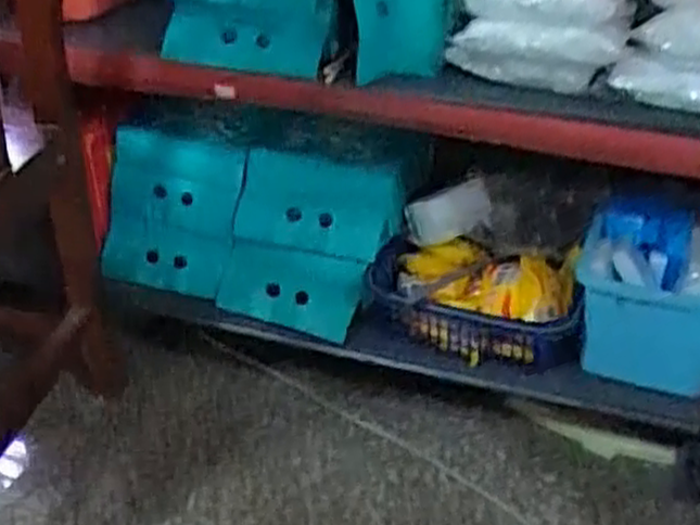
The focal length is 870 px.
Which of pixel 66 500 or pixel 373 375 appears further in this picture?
pixel 373 375

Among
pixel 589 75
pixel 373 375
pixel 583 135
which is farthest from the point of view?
pixel 373 375

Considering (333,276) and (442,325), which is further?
(333,276)

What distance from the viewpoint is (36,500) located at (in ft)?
3.76

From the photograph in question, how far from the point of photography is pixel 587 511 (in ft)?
3.90

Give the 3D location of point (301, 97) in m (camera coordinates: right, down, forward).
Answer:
(-0.065, -0.221, 1.159)

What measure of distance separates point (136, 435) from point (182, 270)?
10.37 inches

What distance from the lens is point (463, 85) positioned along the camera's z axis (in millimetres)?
1221

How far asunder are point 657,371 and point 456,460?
30.0cm

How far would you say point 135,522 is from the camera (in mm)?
1105

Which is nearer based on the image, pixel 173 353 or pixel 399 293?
pixel 399 293

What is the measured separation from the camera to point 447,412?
131.6cm

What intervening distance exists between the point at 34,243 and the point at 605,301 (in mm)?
824

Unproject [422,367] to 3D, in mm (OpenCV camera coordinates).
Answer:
(99, 143, 1198)

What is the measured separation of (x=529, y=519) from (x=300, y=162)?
23.20 inches

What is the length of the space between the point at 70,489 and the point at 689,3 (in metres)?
1.06

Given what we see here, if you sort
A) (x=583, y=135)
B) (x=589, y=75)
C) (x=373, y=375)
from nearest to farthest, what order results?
(x=583, y=135), (x=589, y=75), (x=373, y=375)

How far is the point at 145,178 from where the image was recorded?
136.7 cm

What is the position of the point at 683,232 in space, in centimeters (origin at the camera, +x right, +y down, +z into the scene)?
(50.4, -4.5, 134.7)

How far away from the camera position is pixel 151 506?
1.12 metres

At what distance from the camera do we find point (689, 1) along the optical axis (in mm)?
1200

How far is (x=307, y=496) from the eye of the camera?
1.13 metres

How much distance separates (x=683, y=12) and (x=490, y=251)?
40.7 cm
